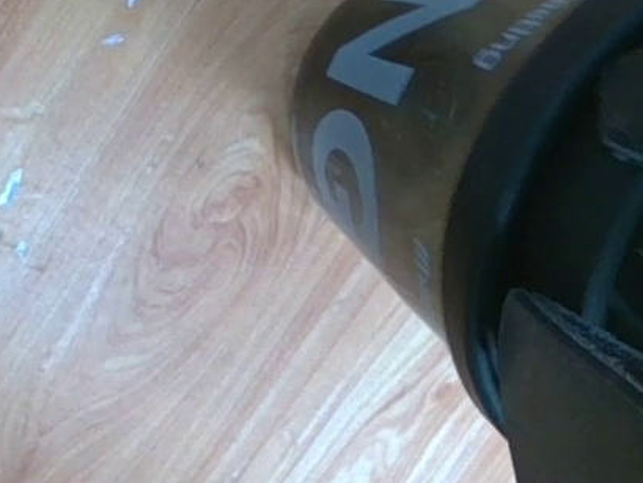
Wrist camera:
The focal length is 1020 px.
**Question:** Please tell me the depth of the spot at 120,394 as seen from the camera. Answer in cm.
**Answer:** Its depth is about 24.3 cm.

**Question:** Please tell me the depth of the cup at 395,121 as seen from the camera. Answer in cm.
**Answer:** Its depth is about 17.9 cm.

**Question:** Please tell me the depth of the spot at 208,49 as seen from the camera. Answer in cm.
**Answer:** Its depth is about 22.1 cm.

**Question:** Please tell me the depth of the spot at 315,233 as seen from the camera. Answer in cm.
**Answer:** Its depth is about 25.2 cm.

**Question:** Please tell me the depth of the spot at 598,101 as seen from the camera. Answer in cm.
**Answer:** Its depth is about 14.4 cm.

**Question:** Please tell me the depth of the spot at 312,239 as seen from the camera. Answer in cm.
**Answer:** Its depth is about 25.3 cm.

